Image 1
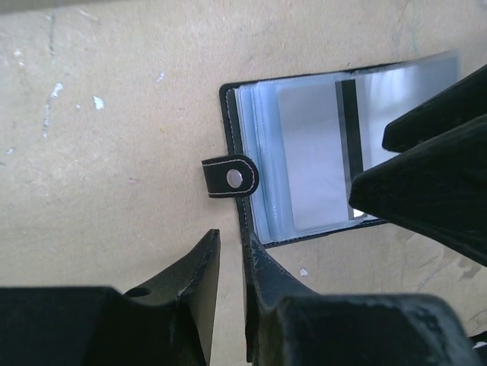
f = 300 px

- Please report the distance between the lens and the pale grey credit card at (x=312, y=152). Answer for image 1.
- roughly 0.178 m
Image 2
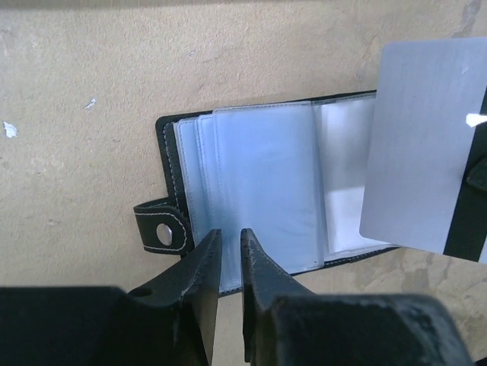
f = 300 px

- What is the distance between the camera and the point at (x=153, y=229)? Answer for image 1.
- roughly 0.179 m
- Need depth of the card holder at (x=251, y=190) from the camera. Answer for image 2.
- roughly 0.159 m
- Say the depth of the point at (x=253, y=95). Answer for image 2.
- roughly 0.163 m
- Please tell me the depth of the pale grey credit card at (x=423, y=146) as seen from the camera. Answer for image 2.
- roughly 0.118 m
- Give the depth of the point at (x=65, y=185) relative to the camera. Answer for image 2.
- roughly 0.144 m
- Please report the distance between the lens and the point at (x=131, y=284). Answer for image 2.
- roughly 0.158 m
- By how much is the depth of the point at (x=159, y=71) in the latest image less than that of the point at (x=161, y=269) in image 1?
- 0.035 m
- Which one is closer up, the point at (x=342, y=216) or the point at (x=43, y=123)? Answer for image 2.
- the point at (x=43, y=123)
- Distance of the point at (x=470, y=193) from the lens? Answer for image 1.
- roughly 0.081 m
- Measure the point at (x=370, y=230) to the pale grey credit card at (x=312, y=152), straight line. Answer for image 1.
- roughly 0.076 m
